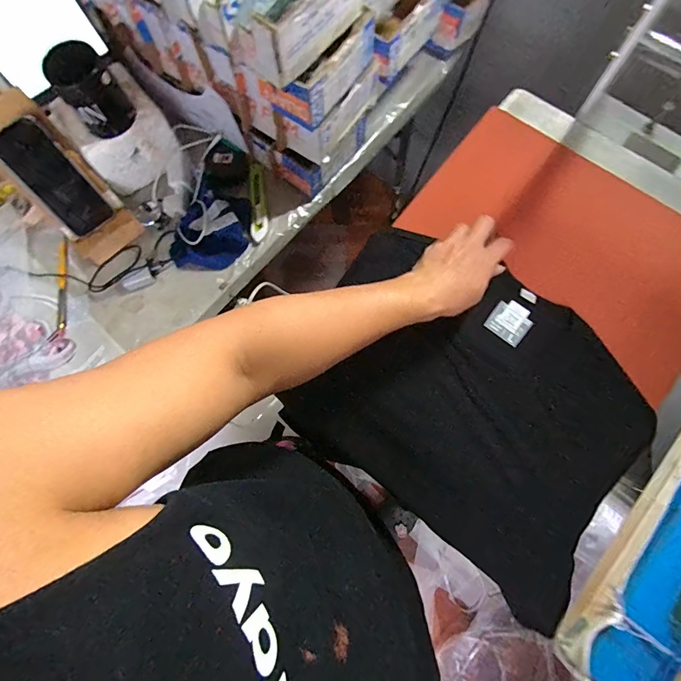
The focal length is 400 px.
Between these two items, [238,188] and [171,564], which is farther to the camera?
[238,188]

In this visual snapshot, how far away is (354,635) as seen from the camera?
270 millimetres

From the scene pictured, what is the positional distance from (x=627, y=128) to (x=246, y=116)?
0.677 metres

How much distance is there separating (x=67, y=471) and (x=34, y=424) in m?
0.028

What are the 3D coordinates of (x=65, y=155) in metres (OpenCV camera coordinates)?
(-0.441, -0.297, 0.635)

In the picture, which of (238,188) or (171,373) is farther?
(238,188)

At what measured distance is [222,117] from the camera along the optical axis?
0.682m

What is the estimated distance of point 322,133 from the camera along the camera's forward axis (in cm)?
58.7

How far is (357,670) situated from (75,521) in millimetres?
192

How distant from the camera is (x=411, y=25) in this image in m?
0.621

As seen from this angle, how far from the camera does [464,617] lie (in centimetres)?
123.1

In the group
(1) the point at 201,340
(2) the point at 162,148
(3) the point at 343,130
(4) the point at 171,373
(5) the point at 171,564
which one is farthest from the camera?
(2) the point at 162,148

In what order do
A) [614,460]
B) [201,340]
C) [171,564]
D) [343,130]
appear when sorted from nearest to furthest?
[171,564]
[201,340]
[614,460]
[343,130]

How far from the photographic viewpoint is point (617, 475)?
490mm

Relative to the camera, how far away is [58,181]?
2.103 ft

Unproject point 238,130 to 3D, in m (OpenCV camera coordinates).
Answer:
(-0.171, -0.355, 0.668)

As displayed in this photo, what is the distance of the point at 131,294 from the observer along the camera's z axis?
0.684 metres

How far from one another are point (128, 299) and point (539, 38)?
899 mm

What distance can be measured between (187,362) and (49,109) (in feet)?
2.231

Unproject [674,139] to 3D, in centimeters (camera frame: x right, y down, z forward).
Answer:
(58.6, -35.3, 69.5)

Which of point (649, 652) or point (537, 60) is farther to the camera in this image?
point (537, 60)

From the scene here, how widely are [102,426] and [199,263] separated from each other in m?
0.525

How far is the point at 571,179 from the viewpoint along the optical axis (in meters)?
0.562
